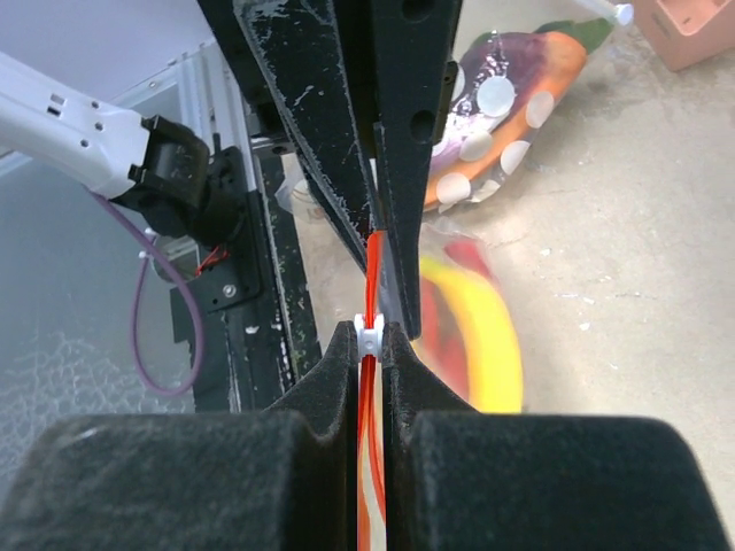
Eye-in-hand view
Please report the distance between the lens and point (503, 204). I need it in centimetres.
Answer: 42.1 cm.
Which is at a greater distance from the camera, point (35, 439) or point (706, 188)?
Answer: Point (35, 439).
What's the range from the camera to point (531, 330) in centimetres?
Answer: 38.1 cm.
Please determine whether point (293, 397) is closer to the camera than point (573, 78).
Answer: Yes.
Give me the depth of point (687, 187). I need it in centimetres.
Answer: 37.3 cm.
